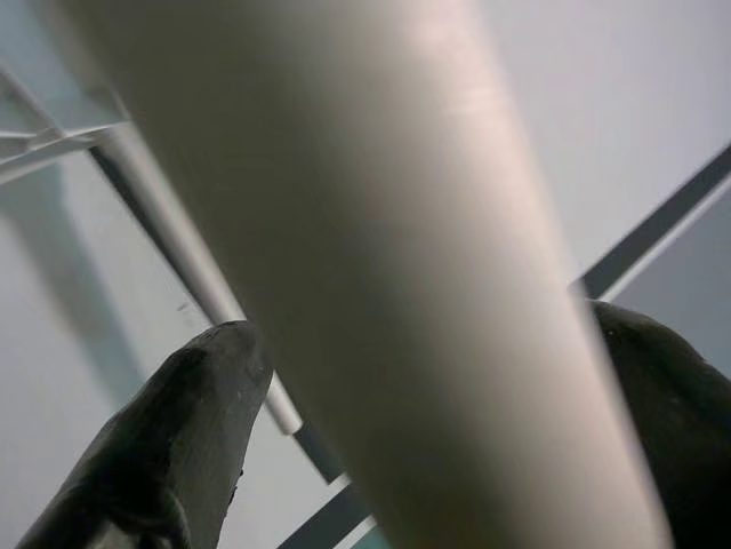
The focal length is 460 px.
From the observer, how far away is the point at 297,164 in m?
0.054

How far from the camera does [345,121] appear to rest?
54mm

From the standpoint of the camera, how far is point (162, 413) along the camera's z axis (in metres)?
0.065

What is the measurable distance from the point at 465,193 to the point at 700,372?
0.135ft

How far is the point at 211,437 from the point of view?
0.233 ft

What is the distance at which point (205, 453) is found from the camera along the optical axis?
69 millimetres

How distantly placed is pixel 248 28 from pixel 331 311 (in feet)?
0.115

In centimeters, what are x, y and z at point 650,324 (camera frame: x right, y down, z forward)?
(4.4, 0.8, 7.1)

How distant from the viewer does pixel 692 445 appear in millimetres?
62

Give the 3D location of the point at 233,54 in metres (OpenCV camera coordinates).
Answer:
(-0.015, -0.025, 0.053)

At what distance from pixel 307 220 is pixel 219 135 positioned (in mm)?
15

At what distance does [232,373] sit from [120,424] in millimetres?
20

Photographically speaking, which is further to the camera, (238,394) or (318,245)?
(238,394)

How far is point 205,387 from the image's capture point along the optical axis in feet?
0.236

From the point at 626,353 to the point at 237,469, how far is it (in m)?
0.068

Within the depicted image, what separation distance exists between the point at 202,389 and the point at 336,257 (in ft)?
0.108

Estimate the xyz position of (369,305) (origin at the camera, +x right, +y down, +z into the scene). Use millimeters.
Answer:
(1, 5, 58)

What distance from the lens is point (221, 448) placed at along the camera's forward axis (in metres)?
0.073

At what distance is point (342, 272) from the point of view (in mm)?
57

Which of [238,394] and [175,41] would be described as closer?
[175,41]

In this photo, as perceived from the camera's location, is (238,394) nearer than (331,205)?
No
